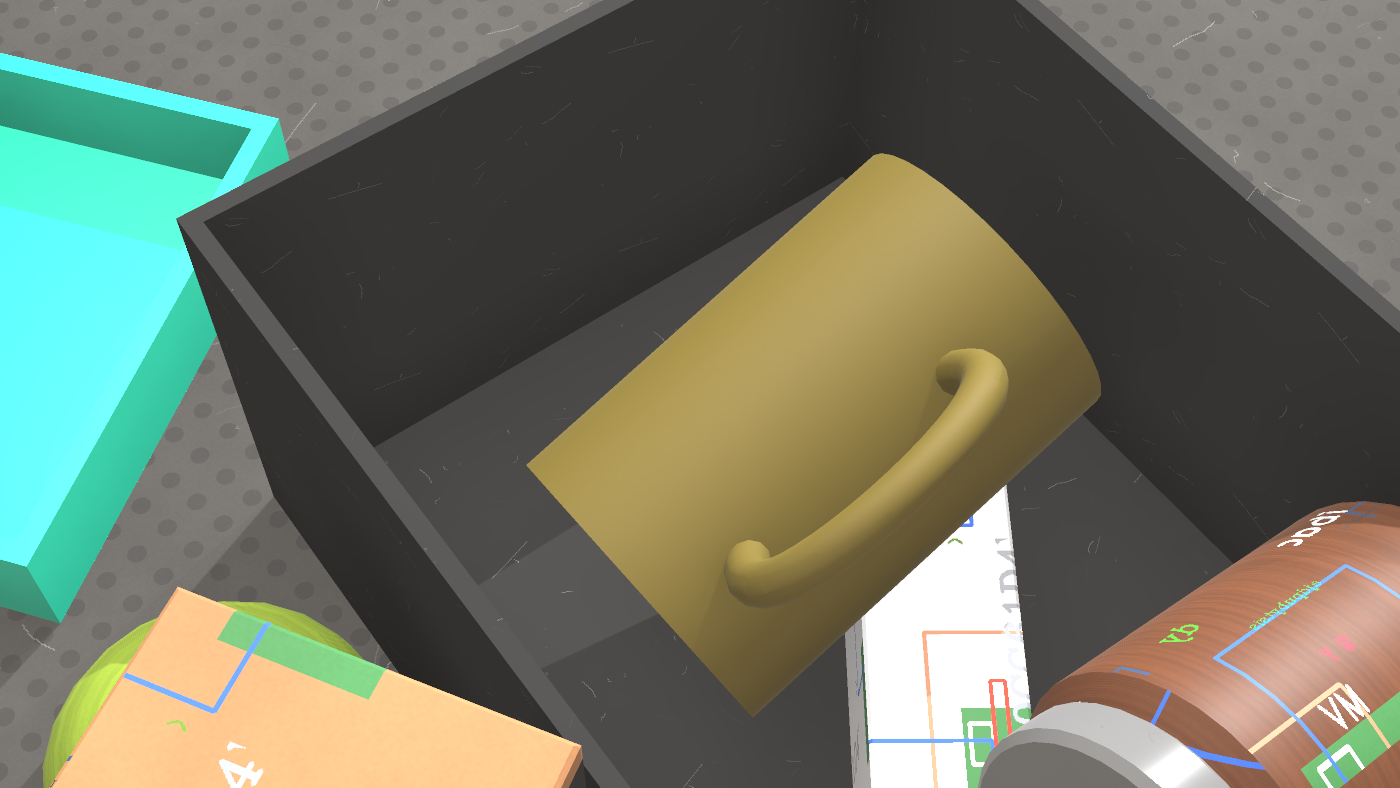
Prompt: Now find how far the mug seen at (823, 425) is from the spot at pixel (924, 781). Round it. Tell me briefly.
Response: I get 8 cm.

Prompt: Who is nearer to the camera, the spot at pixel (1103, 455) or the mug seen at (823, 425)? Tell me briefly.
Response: Closer: the mug seen at (823, 425)

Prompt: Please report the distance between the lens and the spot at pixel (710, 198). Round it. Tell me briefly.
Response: 54 cm from the camera.

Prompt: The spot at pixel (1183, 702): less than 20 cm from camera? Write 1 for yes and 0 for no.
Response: 0

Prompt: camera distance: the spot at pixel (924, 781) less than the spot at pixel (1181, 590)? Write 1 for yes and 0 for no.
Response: 1

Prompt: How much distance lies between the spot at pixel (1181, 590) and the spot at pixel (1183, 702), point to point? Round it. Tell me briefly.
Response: I'd say 14 cm.

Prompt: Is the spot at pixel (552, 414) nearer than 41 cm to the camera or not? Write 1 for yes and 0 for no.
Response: 0

